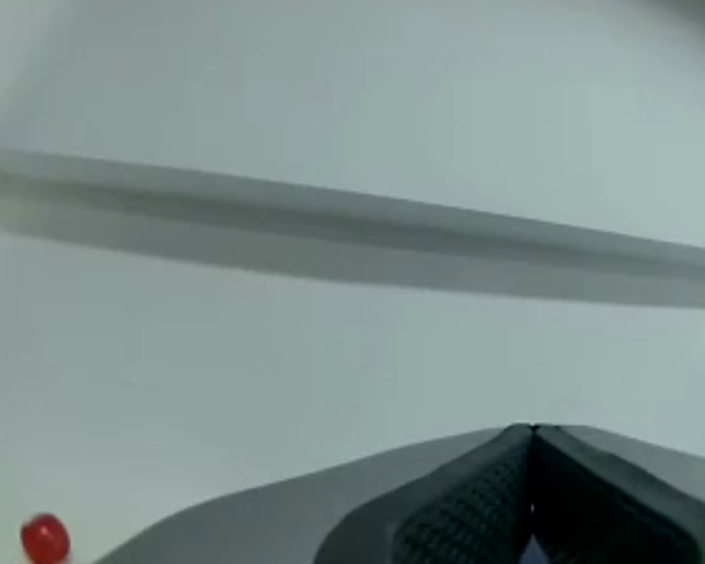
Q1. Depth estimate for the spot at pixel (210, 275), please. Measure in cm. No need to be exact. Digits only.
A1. 90

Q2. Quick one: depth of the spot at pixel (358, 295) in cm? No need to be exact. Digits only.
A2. 89

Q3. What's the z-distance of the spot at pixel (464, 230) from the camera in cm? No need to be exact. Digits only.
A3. 88

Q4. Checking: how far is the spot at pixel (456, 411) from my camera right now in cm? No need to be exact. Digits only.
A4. 83

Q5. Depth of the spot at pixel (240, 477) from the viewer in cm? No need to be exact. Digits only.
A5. 81

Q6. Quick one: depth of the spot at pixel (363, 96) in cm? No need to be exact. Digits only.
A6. 84

